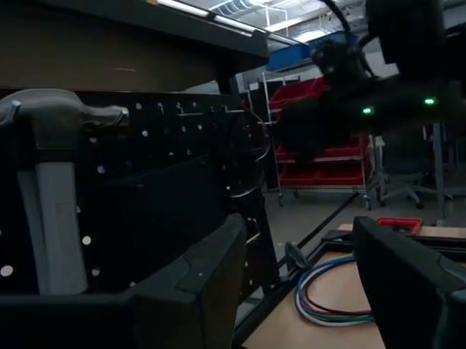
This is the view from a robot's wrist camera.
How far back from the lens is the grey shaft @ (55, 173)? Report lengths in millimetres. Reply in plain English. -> About 197mm from the camera.
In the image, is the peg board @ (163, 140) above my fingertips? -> Yes.
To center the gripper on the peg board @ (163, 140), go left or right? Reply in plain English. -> Looks like left.
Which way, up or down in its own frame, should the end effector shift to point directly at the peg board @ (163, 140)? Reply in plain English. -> You'd move down.
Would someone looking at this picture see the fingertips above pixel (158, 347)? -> Yes.
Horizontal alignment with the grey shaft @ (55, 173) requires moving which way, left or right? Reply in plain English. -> Easy: left.
